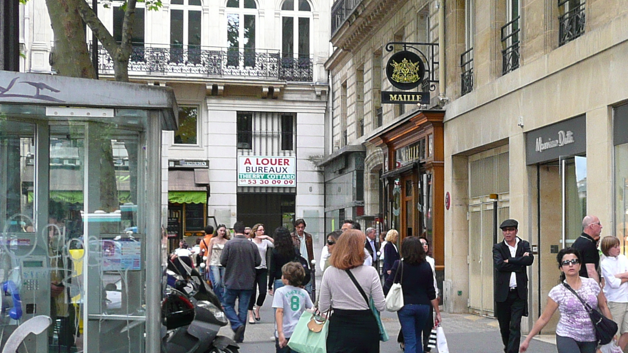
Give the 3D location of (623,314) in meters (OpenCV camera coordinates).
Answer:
(3.63, 1.61, 11.59)

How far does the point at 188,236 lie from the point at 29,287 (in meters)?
28.9

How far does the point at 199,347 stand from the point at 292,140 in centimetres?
3111

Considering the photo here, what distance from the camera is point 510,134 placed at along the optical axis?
17.4 m

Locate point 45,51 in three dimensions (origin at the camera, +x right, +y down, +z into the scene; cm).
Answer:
(-965, -450, 3882)

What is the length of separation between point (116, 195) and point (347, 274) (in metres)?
2.75

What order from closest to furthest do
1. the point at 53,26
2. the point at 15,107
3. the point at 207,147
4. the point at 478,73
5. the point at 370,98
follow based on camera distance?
the point at 15,107
the point at 53,26
the point at 478,73
the point at 370,98
the point at 207,147

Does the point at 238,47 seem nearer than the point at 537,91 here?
No

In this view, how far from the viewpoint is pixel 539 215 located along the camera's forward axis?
16368 mm

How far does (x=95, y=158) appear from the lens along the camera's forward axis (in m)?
5.84

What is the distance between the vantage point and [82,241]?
5850mm

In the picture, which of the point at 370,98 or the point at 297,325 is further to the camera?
the point at 370,98

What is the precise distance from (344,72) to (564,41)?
61.9ft

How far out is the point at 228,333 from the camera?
1723cm

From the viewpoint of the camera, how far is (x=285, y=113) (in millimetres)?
41329

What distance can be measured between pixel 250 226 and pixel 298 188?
259 cm

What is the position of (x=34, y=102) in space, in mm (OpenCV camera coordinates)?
(-1388, -365, 5357)

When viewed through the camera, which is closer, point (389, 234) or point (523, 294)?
point (523, 294)

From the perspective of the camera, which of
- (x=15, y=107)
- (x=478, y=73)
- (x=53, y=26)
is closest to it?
(x=15, y=107)

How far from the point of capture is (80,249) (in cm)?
586

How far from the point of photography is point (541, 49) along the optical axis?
16235 mm

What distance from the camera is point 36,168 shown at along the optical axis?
5.79 m

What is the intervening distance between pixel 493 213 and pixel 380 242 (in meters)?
4.14
